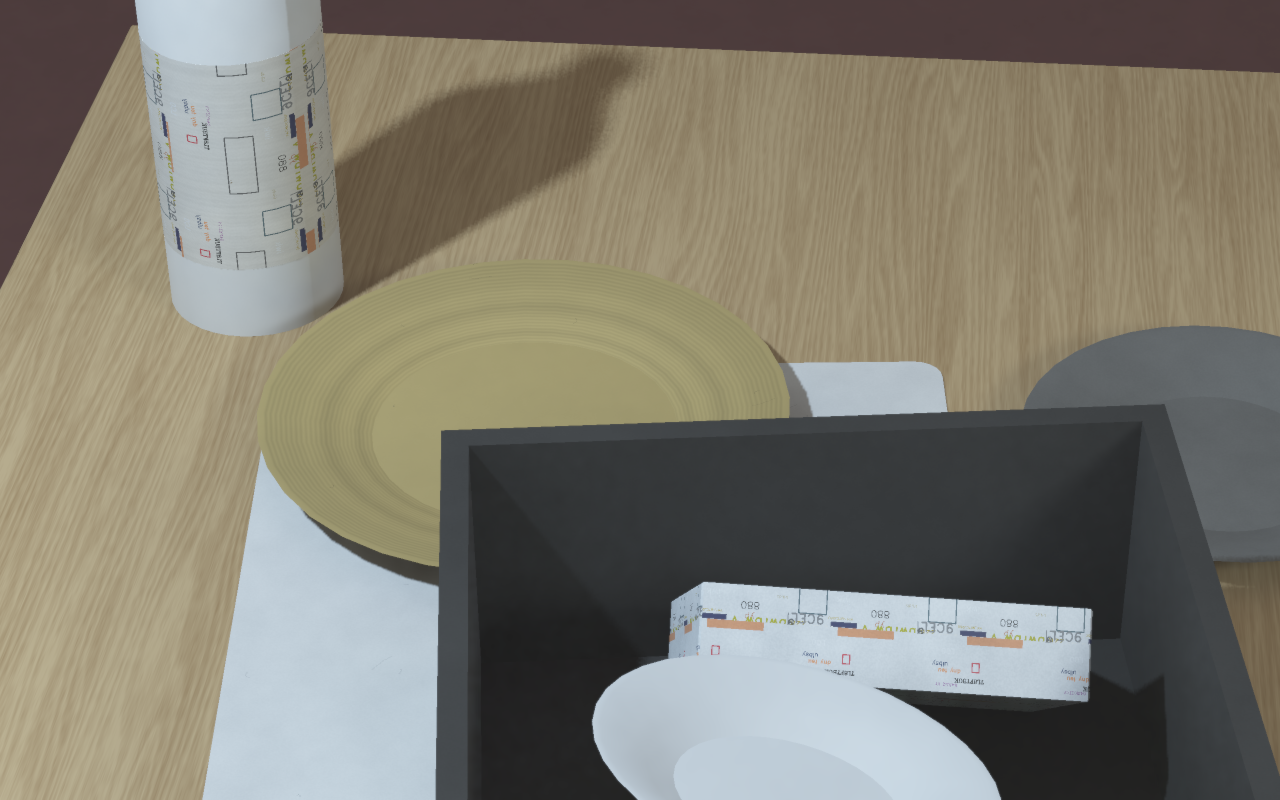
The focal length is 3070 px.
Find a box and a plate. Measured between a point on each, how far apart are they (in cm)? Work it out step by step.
Box: at (899, 642), depth ≈ 120.0 cm
Plate: at (490, 371), depth ≈ 150.1 cm
Offset in the image plane ≈ 20.6 cm
Depth offset = 150.1 - 120.0 = 30.1 cm
Straight-line distance = sqrt(offset in the image plane^2 + depth offset^2) = sqrt(20.6^2 + 30.1^2) = 36.5 cm
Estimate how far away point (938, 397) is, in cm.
148.6
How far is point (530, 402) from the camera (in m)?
1.480
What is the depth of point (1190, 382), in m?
1.482
